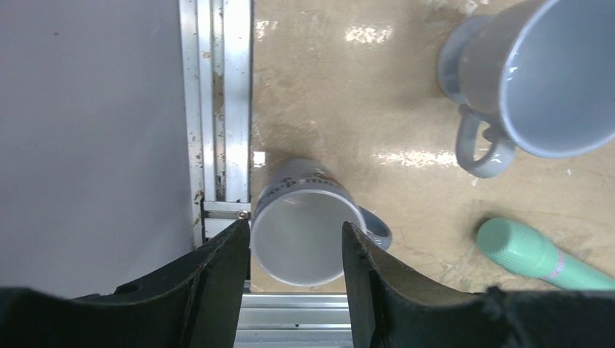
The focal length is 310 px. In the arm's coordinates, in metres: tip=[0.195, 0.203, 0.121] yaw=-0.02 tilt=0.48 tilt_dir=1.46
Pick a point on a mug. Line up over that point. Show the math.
Mug: at (312, 224)
Where the gripper would land: (294, 165)
Offset right in the image: about 0.011 m
Offset up in the image: about -0.026 m
Image right, in the arm's axes = (cos(yaw), sin(yaw)) = (cos(-0.02), sin(-0.02)) = (1.000, -0.020)
Image up, in the arm's axes = (-sin(yaw), cos(yaw)) = (0.020, 1.000)
Move = offset right * image right + offset up * image up = 0.011 * (1.000, -0.020) + (-0.026) * (0.020, 1.000) = (0.010, -0.026) m
Goal = tip + move = (0.195, 0.203) + (0.010, -0.026) = (0.205, 0.177) m
Length of the move = sqrt(0.010^2 + (-0.026)^2) = 0.028 m
Already lined up (within 0.02 m)? 0.028 >= 0.02, so no
